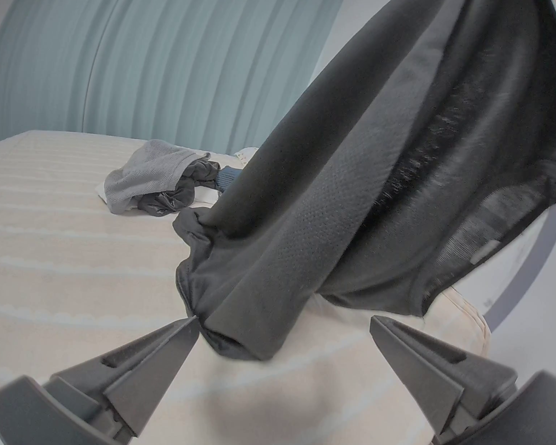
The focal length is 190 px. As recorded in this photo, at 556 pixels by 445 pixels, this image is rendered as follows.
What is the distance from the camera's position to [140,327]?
151mm

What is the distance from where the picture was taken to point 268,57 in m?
1.210

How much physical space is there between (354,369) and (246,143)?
168.1 cm

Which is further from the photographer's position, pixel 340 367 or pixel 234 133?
pixel 234 133

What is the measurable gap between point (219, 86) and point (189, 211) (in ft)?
4.499

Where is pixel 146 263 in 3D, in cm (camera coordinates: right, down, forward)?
(-18.7, 5.6, 23.0)

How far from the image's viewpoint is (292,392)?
0.143m

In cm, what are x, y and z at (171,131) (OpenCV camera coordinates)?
(-80.9, -69.8, 122.9)

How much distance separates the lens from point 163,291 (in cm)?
20.3

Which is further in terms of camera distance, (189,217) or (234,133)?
(234,133)

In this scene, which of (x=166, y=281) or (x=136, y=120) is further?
(x=136, y=120)

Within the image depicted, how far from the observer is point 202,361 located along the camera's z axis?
0.148 metres

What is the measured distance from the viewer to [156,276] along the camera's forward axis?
0.218 meters

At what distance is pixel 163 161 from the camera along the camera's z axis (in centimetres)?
33.5

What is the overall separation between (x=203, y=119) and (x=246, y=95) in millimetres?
391

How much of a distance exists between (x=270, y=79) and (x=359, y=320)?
1716 mm

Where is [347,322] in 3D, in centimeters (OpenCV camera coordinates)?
(10.7, 15.4, 25.3)

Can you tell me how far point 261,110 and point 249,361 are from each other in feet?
5.552

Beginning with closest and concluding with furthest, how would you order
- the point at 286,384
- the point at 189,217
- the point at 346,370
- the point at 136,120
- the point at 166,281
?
the point at 286,384 < the point at 346,370 < the point at 166,281 < the point at 189,217 < the point at 136,120

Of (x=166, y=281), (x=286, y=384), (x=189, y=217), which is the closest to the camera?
(x=286, y=384)

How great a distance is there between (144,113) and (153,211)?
4.306 feet

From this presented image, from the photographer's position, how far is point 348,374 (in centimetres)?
17.3

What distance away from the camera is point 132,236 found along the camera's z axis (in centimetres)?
26.1
